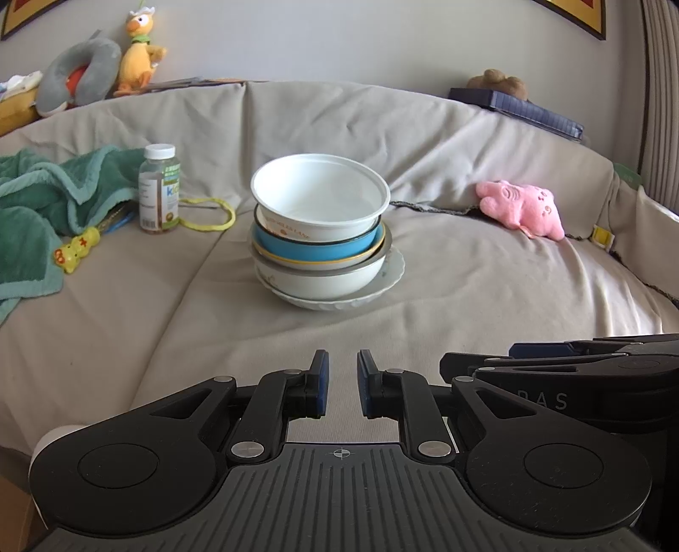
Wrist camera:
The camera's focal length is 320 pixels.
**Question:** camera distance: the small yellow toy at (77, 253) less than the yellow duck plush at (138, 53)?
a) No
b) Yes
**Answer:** b

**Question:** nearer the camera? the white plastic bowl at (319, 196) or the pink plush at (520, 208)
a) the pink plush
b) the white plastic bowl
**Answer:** b

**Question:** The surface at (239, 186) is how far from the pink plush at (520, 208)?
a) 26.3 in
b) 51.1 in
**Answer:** a

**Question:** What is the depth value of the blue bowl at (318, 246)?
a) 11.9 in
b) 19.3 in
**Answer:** a

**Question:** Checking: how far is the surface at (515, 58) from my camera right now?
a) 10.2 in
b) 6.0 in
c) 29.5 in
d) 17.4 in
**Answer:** c

